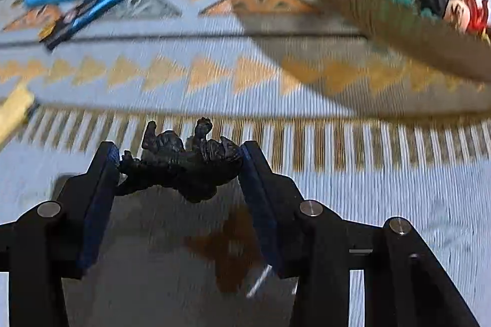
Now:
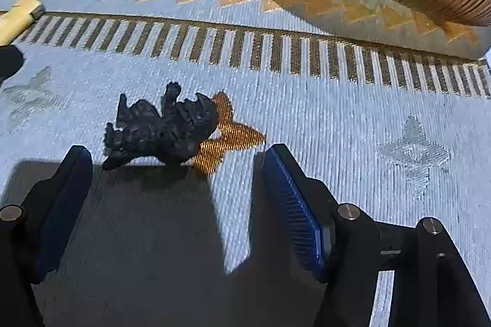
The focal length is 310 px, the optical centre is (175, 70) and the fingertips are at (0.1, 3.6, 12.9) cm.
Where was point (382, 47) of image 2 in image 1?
[410, 119]
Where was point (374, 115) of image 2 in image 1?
[399, 205]
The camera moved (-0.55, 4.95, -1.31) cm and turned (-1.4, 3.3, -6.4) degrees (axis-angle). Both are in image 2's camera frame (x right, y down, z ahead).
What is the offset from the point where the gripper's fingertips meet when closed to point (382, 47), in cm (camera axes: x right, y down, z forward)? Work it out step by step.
In image 1: (410, 119)
Lens distortion: too large to triangulate
Depth: about 15.0 cm
Right of the camera: about 12.0 cm
Down from the camera: about -1.3 cm
Offset = (right, down, depth) - fingertips = (12.0, -1.3, 15.0) - (0.1, 3.6, 12.9) = (11.9, -4.9, 2.1) cm
Would closing now pinch that exact spot? no
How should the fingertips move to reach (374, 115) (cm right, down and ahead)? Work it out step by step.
In image 1: (399, 205)
Lens distortion: too large to triangulate
Depth: about 12.6 cm
Right of the camera: about 9.6 cm
Down from the camera: about 2.2 cm
Offset = (right, down, depth) - fingertips = (9.6, 2.2, 12.6) - (0.1, 3.6, 12.9) = (9.5, -1.4, -0.3) cm
Would closing now pinch that exact spot? no
